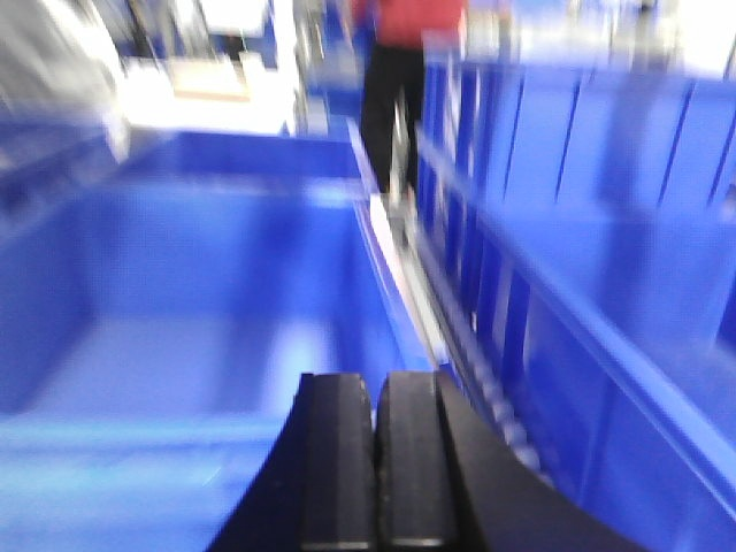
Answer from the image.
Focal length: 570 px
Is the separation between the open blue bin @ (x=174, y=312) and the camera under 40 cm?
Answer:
no
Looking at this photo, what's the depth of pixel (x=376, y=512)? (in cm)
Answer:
~7.9 cm
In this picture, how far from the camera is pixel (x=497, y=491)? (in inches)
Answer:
~3.0 in
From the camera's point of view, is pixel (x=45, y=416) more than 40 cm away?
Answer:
yes
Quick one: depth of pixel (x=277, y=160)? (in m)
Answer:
~1.018 m
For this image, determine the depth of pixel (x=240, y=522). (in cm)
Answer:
~7.4 cm
